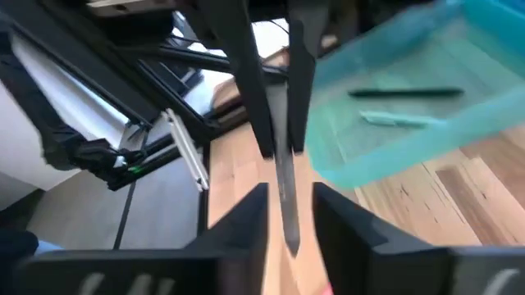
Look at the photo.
To hold on to the dark pen at (406, 94) with a single half-width crop, which side should I cut away, right or left?
Answer:
left
Coming at the dark pen at (406, 94) from the side nearest the gripper: is that from the left or right in the image?
Answer:
left
